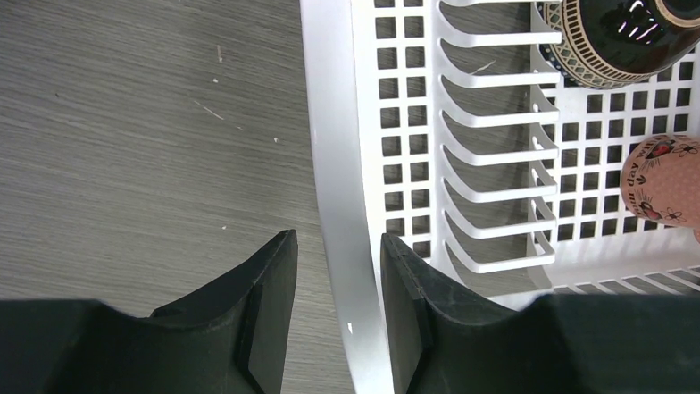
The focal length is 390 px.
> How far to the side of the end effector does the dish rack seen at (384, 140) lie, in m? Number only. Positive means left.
-0.033
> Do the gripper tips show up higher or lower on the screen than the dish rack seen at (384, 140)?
lower
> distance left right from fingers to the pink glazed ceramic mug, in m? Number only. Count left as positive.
-0.234
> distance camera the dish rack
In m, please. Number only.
0.275
